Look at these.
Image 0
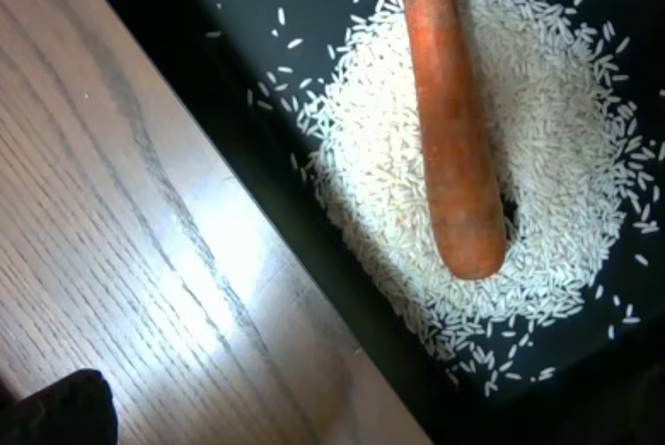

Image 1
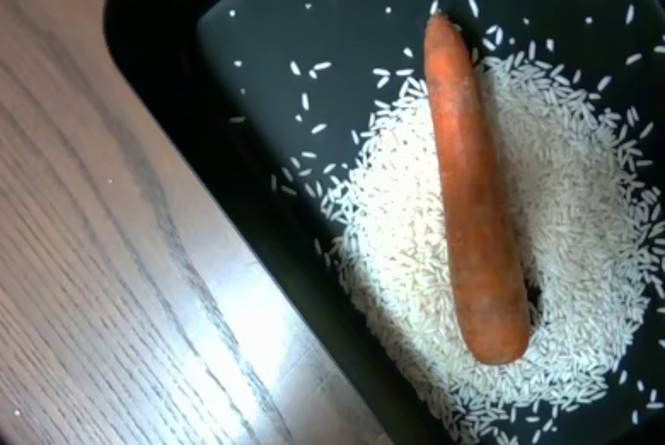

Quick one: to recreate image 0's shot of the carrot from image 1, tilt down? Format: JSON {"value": "yes"}
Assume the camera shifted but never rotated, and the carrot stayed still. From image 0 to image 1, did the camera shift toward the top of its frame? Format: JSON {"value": "yes"}
